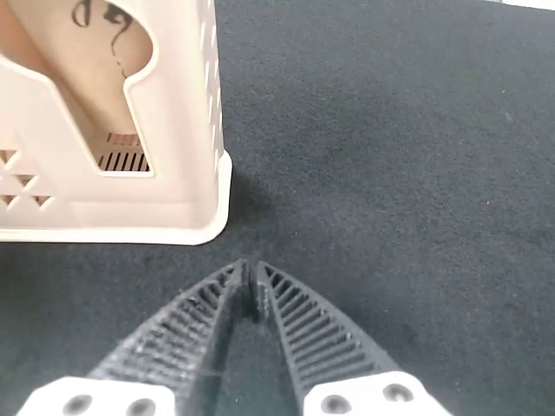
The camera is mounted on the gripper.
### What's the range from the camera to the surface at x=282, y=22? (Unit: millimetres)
326 mm

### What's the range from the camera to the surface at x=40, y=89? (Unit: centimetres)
12.7 cm

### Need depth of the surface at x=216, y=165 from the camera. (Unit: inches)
7.5 in

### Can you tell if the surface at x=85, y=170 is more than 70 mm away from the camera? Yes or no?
yes

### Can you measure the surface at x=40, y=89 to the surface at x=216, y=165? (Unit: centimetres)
8.1 cm

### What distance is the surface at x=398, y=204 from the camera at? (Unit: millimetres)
228 mm

